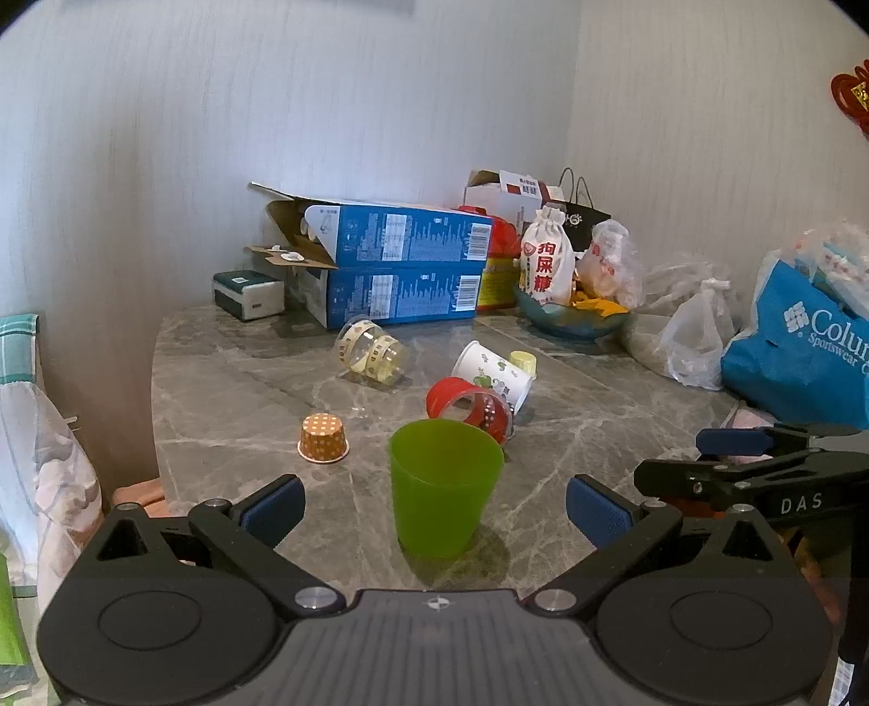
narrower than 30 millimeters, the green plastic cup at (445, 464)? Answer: no
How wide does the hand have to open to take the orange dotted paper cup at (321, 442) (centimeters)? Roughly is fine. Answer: ~5 centimeters
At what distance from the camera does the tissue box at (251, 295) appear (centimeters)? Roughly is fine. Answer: ~64 centimeters
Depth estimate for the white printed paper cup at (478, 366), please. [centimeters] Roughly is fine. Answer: ~46 centimeters
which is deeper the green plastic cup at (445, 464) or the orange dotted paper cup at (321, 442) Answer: the orange dotted paper cup
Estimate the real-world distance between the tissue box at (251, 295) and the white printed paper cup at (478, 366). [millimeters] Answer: ~432 millimeters
